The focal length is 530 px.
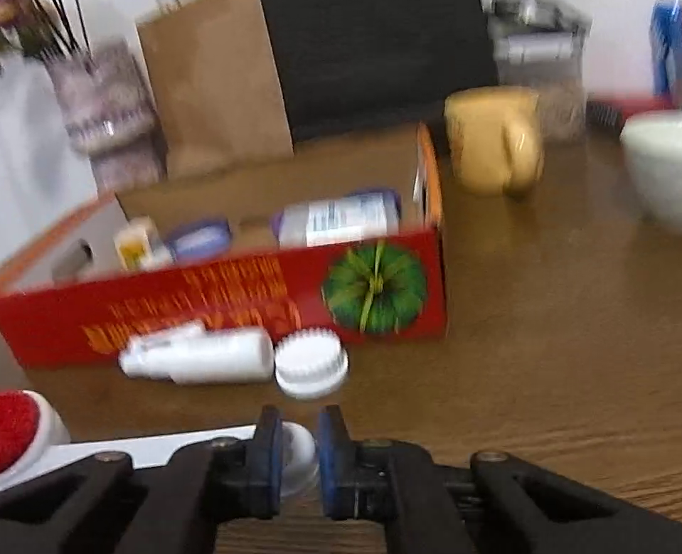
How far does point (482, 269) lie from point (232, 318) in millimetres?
177

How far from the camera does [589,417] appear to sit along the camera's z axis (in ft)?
0.736

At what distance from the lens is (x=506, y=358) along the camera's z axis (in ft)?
0.911

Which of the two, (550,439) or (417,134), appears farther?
(417,134)

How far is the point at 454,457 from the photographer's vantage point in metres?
0.224

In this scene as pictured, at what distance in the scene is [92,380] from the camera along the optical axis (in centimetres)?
33.4

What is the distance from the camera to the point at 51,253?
419 millimetres

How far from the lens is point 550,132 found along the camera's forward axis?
59.3cm

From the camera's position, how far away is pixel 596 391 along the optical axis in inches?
9.40

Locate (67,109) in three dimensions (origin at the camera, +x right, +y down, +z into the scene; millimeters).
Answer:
(-383, -243, 654)

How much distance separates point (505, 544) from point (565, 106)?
612mm

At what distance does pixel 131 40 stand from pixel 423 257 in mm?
664

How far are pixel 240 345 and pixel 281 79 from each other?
0.422 metres

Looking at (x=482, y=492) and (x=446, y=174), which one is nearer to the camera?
(x=482, y=492)

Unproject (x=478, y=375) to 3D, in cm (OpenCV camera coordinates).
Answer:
(7.3, 5.1, 27.0)

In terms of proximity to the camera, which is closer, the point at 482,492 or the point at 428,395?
the point at 482,492

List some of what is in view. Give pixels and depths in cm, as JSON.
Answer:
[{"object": "yellow mug", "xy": [496, 140], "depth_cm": 46.8}, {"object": "white bottle", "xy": [197, 353], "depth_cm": 29.7}, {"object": "round ridged cap", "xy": [311, 360], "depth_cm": 28.5}]

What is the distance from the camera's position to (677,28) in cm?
52.4
